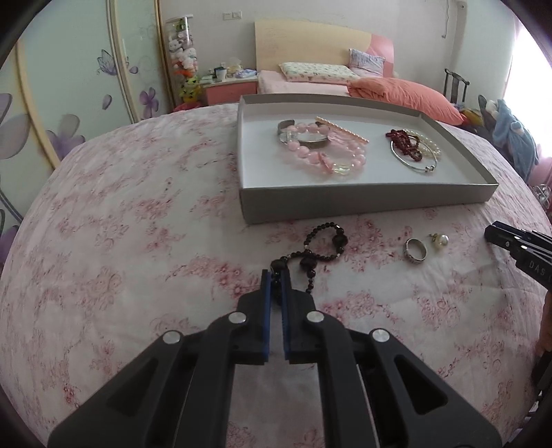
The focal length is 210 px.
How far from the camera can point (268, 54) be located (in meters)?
1.50

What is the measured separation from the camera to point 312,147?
0.22 metres

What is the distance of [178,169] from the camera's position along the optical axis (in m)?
0.20

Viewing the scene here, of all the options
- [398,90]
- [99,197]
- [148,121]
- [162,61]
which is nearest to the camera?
[99,197]

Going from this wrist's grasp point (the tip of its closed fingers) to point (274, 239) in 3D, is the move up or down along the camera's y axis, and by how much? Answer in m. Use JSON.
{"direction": "up", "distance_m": 0.025}

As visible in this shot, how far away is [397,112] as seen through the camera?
285 millimetres

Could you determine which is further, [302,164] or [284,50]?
[284,50]

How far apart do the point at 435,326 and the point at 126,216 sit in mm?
268

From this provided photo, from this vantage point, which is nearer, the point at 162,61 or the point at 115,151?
the point at 115,151

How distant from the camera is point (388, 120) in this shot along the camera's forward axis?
289 mm

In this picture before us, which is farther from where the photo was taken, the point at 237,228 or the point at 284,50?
the point at 284,50

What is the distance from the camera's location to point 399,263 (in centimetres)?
13.5

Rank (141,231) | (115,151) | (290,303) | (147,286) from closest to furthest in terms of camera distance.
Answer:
(290,303), (147,286), (141,231), (115,151)

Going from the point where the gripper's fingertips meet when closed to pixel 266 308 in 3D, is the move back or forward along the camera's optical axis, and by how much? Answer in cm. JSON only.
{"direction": "back", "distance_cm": 4.9}

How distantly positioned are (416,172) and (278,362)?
0.787ft

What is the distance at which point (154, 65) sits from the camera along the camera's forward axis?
1.20 meters

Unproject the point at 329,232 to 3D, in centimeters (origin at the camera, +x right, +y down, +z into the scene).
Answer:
(4.0, 0.5, 15.2)

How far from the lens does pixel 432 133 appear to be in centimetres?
26.9

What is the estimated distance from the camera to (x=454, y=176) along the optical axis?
0.685ft

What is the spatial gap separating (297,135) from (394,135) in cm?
14.1

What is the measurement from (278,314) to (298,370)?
0.04 m

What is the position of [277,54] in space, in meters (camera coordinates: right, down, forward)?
(0.025, -1.592, 1.512)

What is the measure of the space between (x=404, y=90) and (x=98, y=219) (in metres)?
1.40

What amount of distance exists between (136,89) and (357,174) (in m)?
1.61

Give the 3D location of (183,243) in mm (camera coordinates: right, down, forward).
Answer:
(-67, 14, 145)

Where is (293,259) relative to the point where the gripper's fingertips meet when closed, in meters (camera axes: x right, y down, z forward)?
(0.013, -0.012, 0.009)

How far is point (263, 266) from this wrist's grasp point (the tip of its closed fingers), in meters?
0.01
